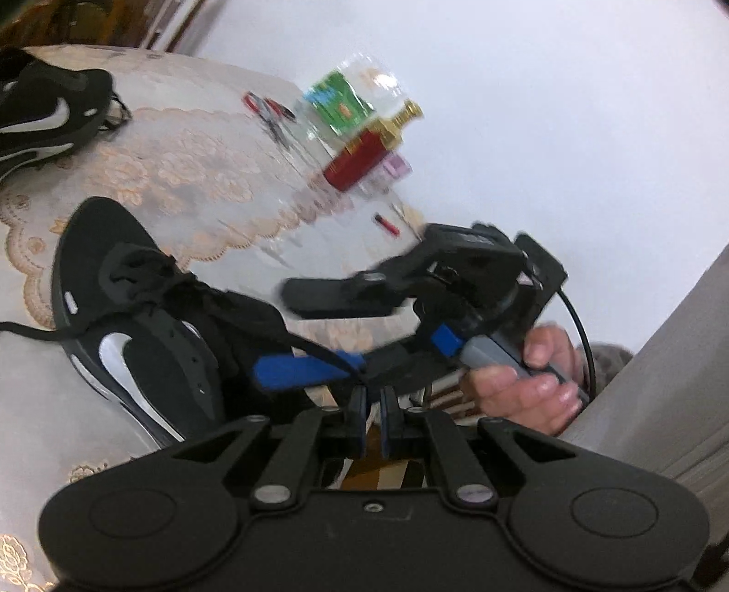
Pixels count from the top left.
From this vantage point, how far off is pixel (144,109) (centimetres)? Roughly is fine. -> approx. 39 centimetres
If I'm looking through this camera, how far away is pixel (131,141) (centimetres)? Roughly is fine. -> approx. 34 centimetres
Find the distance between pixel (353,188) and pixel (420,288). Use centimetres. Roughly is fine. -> approx. 69 centimetres
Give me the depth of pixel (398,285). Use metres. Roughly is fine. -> approx. 0.16 metres
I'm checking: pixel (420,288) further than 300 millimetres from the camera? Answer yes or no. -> no
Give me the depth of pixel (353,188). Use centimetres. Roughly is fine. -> approx. 81 centimetres
